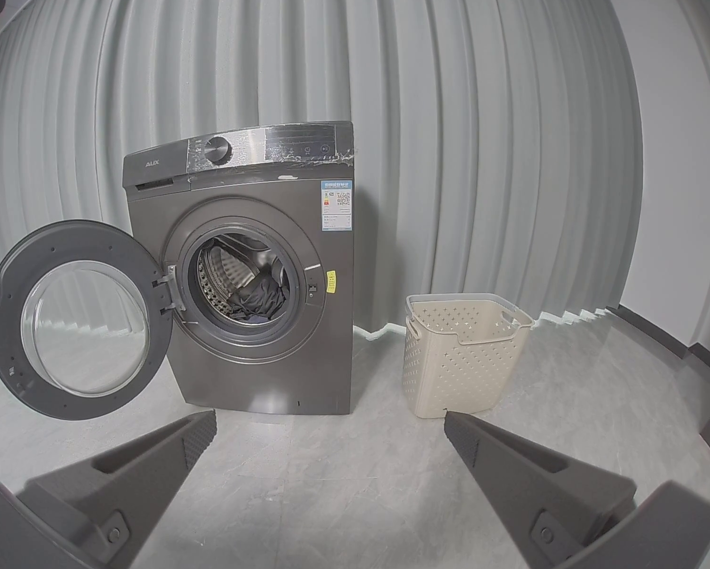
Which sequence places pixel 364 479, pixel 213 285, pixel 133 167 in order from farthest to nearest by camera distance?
pixel 213 285 → pixel 364 479 → pixel 133 167

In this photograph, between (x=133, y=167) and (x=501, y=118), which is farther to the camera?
(x=501, y=118)

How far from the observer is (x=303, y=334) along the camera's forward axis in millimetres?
637

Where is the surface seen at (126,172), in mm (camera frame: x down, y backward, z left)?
(-296, -433, 574)

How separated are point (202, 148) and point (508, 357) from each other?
1017mm

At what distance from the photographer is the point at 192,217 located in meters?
0.509

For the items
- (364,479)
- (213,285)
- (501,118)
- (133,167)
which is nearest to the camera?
(133,167)

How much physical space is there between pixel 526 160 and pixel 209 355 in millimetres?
1608

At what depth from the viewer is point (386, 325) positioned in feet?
4.329

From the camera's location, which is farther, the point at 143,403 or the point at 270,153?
the point at 143,403

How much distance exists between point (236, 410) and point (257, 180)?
753mm

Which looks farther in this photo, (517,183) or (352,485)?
(517,183)

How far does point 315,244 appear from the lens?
0.555m

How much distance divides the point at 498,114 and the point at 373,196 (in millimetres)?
747

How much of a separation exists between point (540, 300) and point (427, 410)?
1153 millimetres

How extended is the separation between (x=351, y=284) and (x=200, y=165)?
453mm

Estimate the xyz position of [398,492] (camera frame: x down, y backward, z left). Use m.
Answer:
(0.540, -0.520, -0.128)

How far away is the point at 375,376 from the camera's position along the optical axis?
97.6cm

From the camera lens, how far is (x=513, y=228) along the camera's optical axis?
3.884 ft

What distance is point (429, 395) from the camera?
71.6 centimetres

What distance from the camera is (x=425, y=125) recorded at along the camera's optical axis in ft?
3.163

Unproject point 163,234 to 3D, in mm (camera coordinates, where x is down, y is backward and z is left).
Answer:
(-134, -506, 483)

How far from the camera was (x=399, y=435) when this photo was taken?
0.700m
